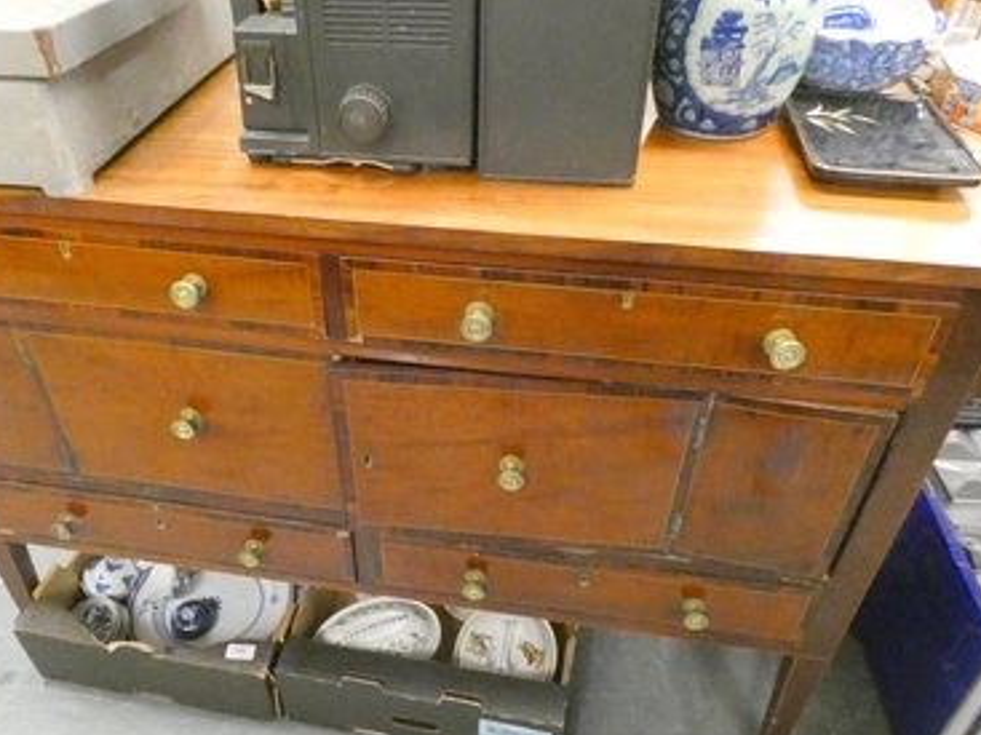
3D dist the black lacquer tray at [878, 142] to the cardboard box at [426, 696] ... 80.1 centimeters
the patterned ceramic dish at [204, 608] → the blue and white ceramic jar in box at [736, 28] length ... 100.7 centimeters
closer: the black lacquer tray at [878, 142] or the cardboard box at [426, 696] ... the black lacquer tray
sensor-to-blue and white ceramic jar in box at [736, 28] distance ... 89.8 centimeters
